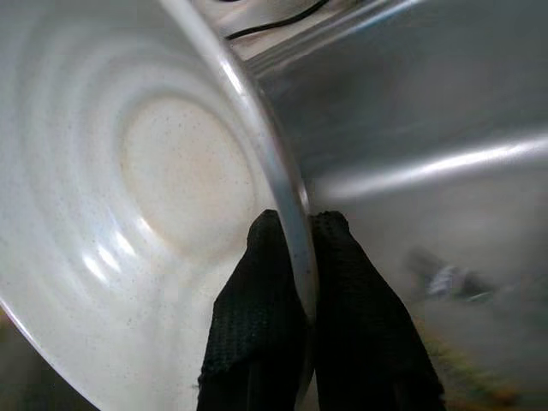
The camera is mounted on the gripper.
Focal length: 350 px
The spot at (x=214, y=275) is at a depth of 146 mm.
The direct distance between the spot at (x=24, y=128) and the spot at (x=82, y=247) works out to 57 mm.
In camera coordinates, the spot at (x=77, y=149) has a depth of 145 mm.
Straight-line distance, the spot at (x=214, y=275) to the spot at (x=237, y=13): 343 mm.
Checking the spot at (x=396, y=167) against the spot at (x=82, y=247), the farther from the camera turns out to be the spot at (x=396, y=167).
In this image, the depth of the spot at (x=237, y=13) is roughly 386 mm.
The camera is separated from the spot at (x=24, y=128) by 135 mm.
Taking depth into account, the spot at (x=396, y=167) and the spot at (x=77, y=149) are 308 mm apart.
